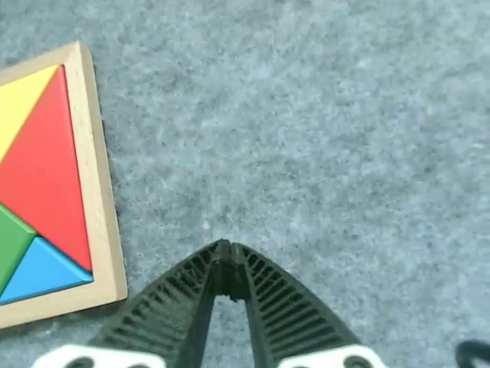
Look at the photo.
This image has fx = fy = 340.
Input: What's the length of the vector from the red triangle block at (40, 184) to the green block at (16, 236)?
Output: 2.4 centimetres
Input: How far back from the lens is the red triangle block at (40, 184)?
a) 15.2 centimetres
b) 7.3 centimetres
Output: a
